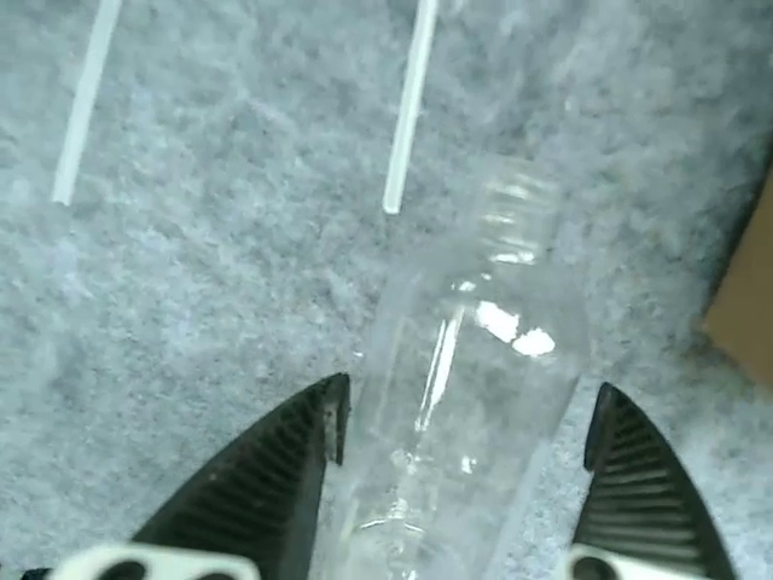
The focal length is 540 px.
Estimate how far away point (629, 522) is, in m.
0.084
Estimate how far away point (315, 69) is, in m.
0.112
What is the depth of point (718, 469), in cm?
14.9
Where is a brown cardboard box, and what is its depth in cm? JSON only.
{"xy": [739, 319], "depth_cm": 11.4}
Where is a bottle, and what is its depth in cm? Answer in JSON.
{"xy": [478, 347], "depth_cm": 12.9}
